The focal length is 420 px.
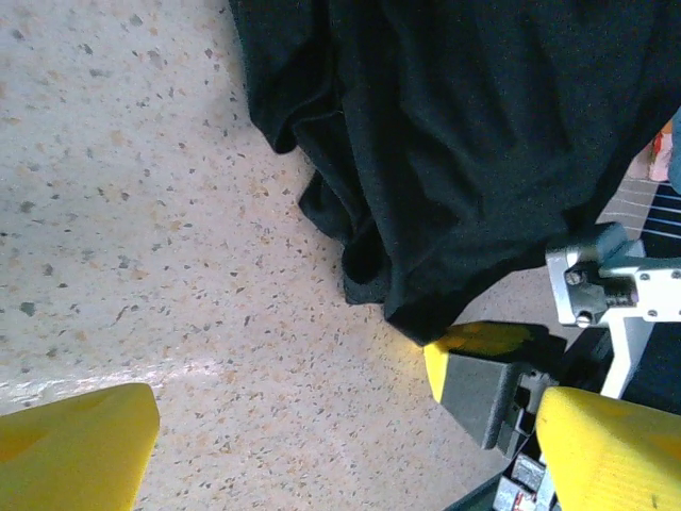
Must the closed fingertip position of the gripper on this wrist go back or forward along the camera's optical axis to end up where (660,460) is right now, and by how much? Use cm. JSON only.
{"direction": "back", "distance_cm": 3.2}

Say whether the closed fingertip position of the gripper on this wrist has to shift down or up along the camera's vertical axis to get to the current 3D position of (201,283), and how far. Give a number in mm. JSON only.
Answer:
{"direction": "up", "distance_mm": 24}

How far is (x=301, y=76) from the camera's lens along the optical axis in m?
0.139

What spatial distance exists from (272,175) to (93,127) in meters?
0.061

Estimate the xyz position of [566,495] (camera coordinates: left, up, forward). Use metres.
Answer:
(-0.046, -0.049, 0.083)

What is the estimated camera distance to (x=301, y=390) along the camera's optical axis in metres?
0.200

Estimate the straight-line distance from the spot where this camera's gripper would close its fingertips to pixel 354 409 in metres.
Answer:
0.150

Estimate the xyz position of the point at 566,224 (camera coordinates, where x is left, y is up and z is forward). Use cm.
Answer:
(-10.3, 1.4, 18.8)

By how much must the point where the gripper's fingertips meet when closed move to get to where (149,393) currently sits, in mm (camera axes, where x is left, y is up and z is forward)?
(44, 3, -1)

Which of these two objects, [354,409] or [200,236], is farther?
[354,409]

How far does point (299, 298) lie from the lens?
0.182m

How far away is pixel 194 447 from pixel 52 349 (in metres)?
0.071

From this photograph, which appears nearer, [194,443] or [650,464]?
[650,464]

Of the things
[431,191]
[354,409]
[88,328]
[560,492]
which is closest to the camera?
[560,492]

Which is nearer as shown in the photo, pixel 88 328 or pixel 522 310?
pixel 88 328

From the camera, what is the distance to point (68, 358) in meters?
0.125

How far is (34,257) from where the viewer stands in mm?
112

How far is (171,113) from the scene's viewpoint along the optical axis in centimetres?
12.6

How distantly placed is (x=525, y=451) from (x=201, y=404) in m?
0.144

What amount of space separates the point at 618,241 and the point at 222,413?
0.181 metres

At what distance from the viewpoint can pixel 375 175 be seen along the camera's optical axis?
0.153 m

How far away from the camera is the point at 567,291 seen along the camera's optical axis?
6.89 inches

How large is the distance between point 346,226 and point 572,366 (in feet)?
0.426

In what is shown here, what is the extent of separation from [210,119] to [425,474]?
1.003 feet

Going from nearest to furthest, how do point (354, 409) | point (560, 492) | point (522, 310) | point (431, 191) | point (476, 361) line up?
1. point (560, 492)
2. point (431, 191)
3. point (476, 361)
4. point (354, 409)
5. point (522, 310)

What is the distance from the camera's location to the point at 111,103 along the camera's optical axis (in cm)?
11.5

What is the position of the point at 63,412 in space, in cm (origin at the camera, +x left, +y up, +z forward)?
(5.1, -2.9, 7.5)
